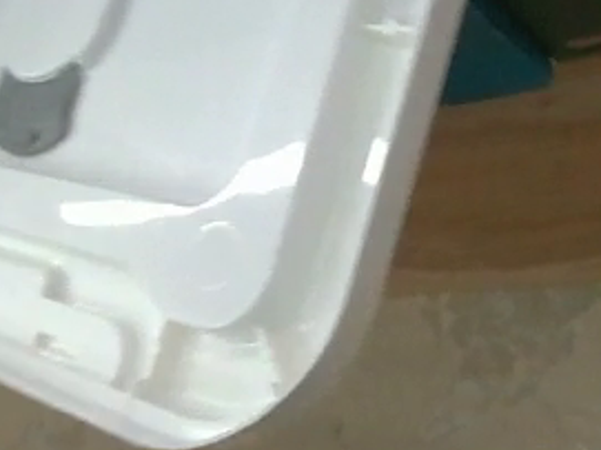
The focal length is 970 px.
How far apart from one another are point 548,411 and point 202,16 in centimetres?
31.2

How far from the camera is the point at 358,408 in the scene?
0.513m

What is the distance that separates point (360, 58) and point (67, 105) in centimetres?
8.2

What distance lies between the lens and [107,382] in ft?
0.594

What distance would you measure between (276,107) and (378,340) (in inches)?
14.26

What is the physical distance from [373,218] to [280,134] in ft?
0.074

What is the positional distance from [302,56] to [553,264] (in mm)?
314

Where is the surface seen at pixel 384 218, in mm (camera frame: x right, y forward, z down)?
(14, 157, -1)

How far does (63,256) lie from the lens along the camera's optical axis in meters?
0.200

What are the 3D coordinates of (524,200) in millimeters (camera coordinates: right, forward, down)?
(110, 472, -12)

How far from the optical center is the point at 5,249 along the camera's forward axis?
211 mm

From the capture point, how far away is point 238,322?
0.161 m

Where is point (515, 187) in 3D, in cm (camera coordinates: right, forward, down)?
(10.6, 47.7, -1.8)

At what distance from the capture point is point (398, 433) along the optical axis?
1.620ft

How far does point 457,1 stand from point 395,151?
28 millimetres

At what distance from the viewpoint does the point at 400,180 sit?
15.8 cm

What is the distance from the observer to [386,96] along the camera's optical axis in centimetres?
16.0

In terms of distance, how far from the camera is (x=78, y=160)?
0.688 ft
